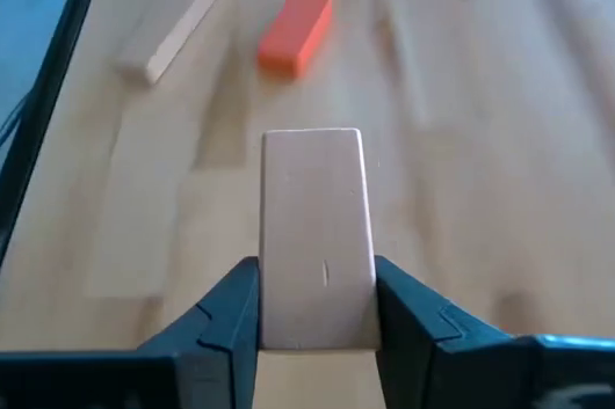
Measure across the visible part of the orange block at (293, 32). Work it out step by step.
Physical span ≈ 3.1 cm
Edge pixels: (275, 22), (317, 46)
Apparent span = √((317 − 275)² + (46 − 22)²) = 48 px
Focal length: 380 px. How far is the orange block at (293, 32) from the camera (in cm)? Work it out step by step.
Depth = focal length × physical span ÷ apparent span = 380 × 3.1 ÷ 48 = 24.5 cm
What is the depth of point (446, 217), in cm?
17.7
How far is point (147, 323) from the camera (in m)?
0.174
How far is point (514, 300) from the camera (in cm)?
15.6
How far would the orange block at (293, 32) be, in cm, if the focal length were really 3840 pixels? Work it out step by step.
Depth = focal length × physical span ÷ apparent span = 3840 × 3.1 ÷ 48 = 248.0 cm
